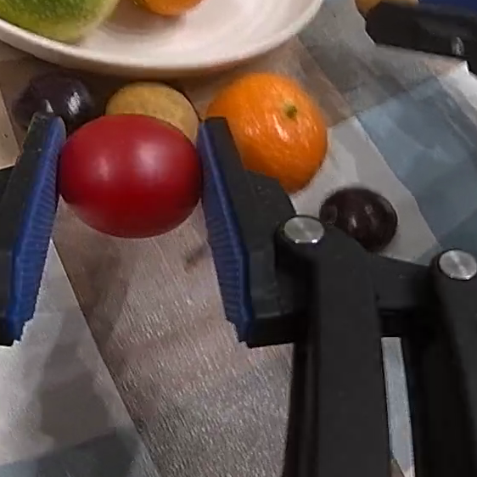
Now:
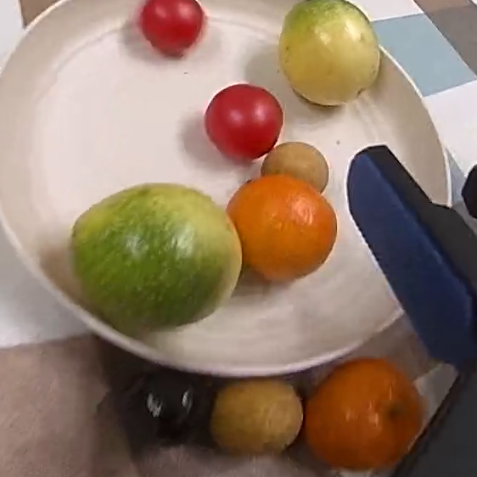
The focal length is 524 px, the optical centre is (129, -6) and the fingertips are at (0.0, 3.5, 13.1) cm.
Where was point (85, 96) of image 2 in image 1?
out of view
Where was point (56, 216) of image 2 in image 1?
out of view
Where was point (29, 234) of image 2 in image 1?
out of view
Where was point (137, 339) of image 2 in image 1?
[28, 30]
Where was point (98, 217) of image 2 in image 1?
out of view
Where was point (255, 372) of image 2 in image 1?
[142, 62]
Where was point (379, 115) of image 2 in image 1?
out of view
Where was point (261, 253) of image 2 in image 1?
out of view
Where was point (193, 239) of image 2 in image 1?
out of view
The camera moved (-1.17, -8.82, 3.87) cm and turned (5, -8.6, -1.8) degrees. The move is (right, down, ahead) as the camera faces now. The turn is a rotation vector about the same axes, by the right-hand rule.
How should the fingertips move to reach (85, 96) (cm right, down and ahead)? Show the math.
Same point in image 1: out of view, so can't triangulate
Depth by eye ≈ 26.1 cm
Right of the camera = (x - centre x) × depth / focal length = (85 - 129) × 26.1 / 524 = -2.2 cm
Down from the camera = (y - centre y) × depth / focal length = (96 - (-6)) × 26.1 / 524 = 5.1 cm
Offset = (right, down, depth) - fingertips = (-2.2, 5.1, 26.1) - (0.0, 3.5, 13.1) = (-2.2, 1.6, 13.0) cm
Between the fingers? no
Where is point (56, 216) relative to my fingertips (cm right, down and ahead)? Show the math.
Same point in image 1: out of view, so can't triangulate
Depth by eye ≈ 20.8 cm
Right of the camera ≈ -3.1 cm
Down from the camera ≈ 9.5 cm
Offset = (right, down, depth) - fingertips = (-3.1, 9.5, 20.8) - (0.0, 3.5, 13.1) = (-3.1, 6.0, 7.7) cm
Between the fingers? no
